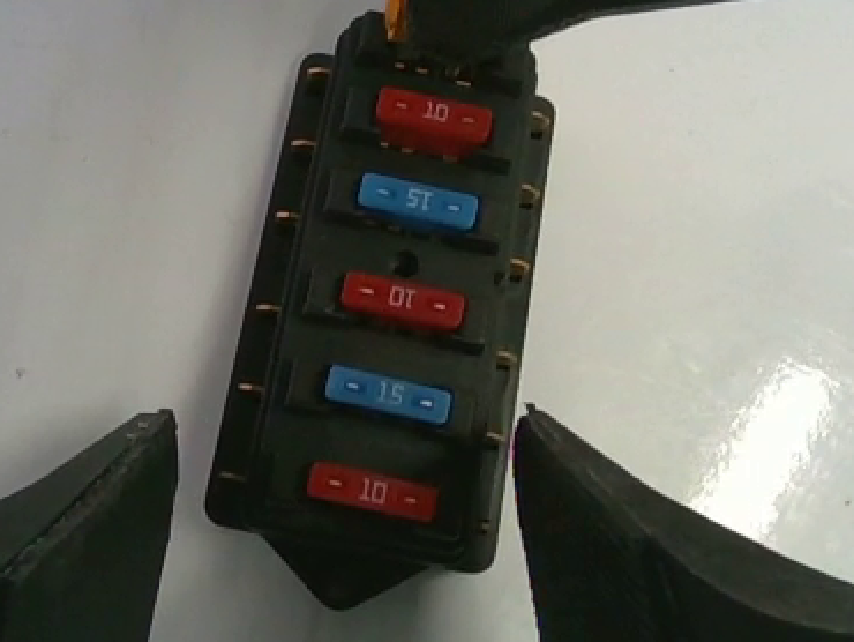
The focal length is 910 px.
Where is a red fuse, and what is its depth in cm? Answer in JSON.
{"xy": [418, 121], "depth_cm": 15.9}
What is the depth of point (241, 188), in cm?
18.4
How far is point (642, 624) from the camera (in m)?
0.086
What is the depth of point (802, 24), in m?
0.203
